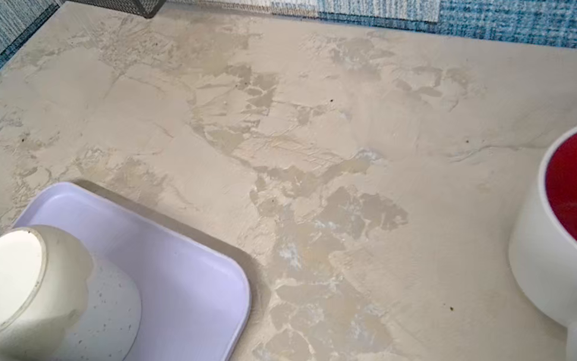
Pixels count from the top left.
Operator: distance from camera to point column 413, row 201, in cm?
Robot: ~31.0 cm
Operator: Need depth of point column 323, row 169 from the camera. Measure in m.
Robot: ~0.342 m
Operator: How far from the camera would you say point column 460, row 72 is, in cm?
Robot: ~36.5 cm
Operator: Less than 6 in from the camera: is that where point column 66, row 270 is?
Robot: No
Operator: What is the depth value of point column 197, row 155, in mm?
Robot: ~384 mm
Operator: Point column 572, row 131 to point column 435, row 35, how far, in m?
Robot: ~0.202 m
